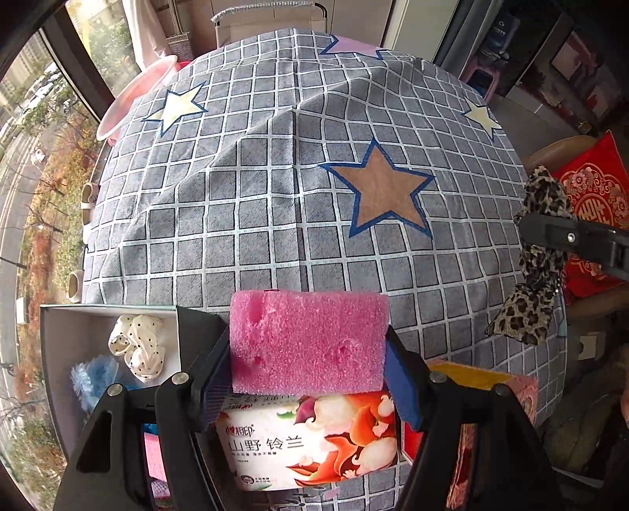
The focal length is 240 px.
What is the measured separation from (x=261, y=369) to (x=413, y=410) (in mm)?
63

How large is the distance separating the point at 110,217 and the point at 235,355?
1.040 feet

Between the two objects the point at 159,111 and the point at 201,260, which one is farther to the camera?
the point at 159,111

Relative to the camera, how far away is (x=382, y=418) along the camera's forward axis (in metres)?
0.164

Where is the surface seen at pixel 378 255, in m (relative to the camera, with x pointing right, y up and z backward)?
(0.078, 0.014, -0.264)

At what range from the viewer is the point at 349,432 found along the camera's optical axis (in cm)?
15.9

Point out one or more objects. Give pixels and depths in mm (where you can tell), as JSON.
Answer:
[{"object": "open box", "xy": [59, 334]}, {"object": "printed tissue pack", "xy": [310, 444], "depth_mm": 156}, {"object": "spotted white sock", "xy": [137, 347]}, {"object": "checked tablecloth", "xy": [244, 204], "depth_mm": 269}, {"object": "pink sponge", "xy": [309, 341], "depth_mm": 97}]

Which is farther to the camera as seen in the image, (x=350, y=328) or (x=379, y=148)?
(x=379, y=148)

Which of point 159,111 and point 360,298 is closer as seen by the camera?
point 360,298

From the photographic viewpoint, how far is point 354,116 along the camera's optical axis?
1.015 ft

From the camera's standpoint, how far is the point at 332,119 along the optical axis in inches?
11.73

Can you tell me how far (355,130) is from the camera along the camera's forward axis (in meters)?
0.305

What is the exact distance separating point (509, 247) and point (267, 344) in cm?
38.0

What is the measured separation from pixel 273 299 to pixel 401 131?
347 mm

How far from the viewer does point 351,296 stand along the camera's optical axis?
102mm

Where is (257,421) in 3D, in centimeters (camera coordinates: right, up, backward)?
(-4.1, -12.1, -16.1)

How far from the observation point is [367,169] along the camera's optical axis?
28.9cm

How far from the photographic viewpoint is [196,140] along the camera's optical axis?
0.946 feet
